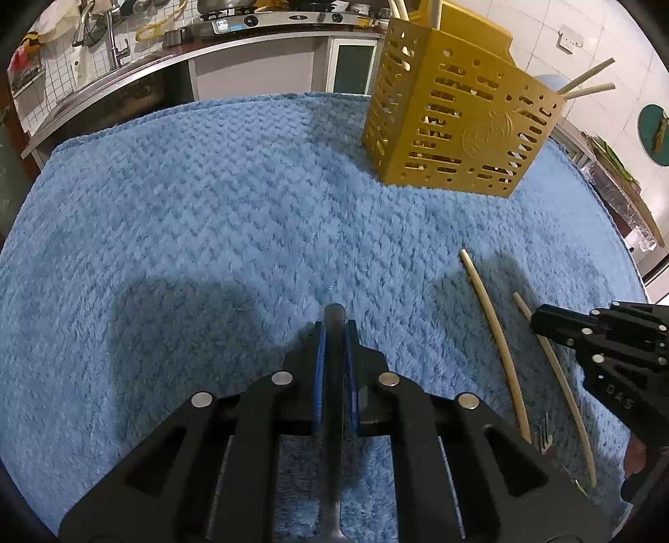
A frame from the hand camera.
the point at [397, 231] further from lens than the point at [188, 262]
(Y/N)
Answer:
Y
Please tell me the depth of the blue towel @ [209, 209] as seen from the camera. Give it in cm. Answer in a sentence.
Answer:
I'd estimate 16.4 centimetres.
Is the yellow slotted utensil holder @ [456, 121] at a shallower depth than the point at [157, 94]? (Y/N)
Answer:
Y
